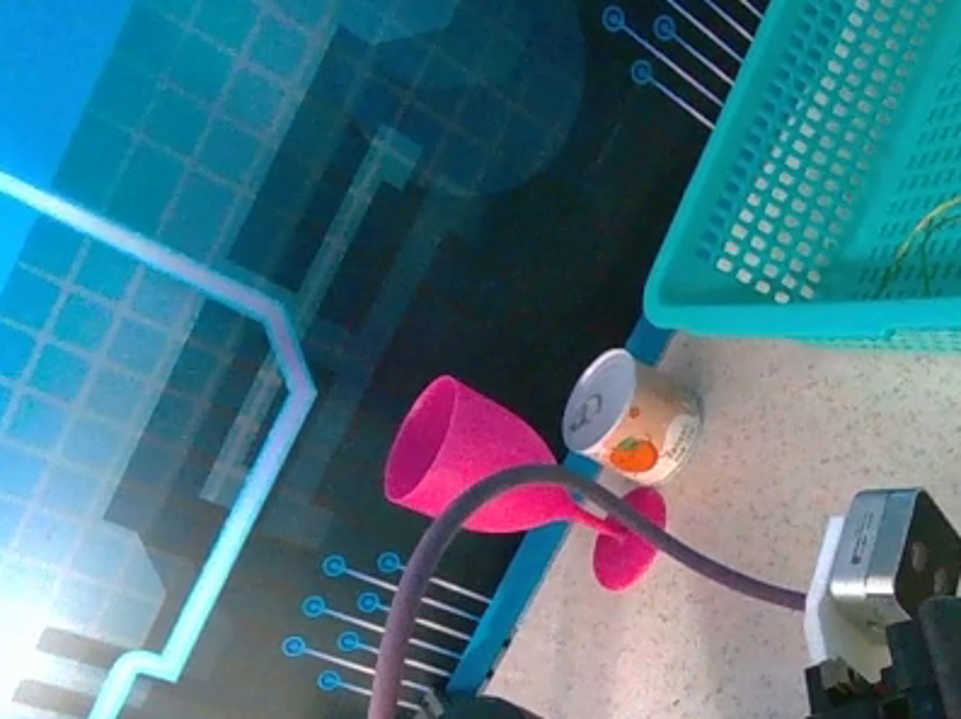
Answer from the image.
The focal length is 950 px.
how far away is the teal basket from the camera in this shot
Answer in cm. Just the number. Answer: 54.5
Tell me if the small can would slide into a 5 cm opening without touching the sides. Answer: Nope.
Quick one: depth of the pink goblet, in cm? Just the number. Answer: 53.8
